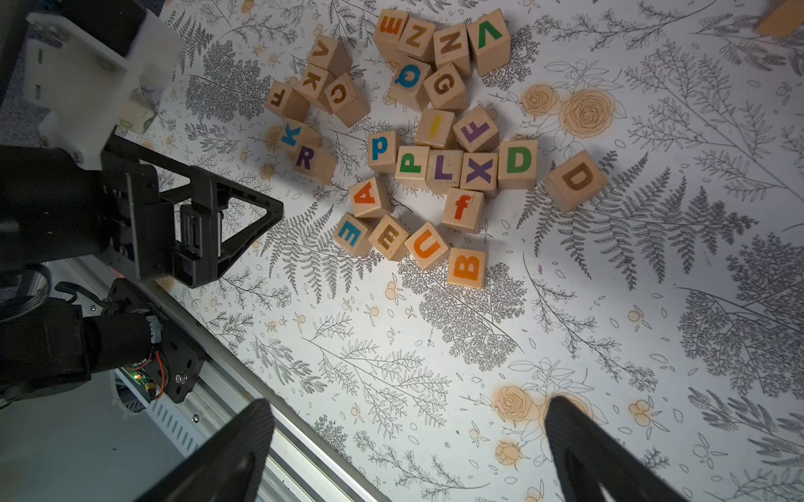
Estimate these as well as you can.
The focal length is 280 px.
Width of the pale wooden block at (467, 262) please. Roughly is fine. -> It measures about 3 centimeters.
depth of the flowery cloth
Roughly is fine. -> It's about 22 centimeters away.
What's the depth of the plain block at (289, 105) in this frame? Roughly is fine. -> 31 centimeters.
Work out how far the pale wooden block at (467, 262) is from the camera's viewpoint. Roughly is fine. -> Roughly 23 centimeters from the viewpoint.
